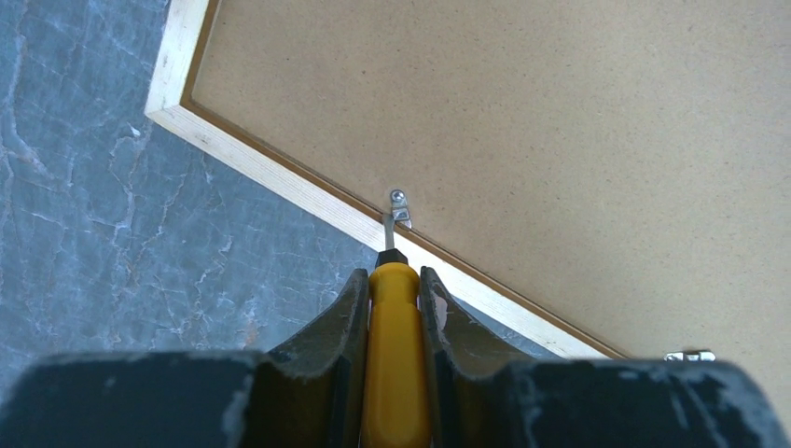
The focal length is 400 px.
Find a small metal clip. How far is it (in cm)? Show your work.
Position in the image: (399, 207)
Endpoints: (395, 189), (402, 224)
Span in the image = √((402 - 395)² + (224 - 189)²) = 36 px
Physical span ≈ 1.8 cm
Depth = focal length × physical span / span in the image = 400 × 1.8 / 36 = 20.0 cm
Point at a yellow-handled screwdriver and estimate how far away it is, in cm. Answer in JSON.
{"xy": [396, 427], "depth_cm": 7.9}
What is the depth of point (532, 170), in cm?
18.6
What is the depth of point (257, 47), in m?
0.18
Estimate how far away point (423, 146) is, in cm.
18.9
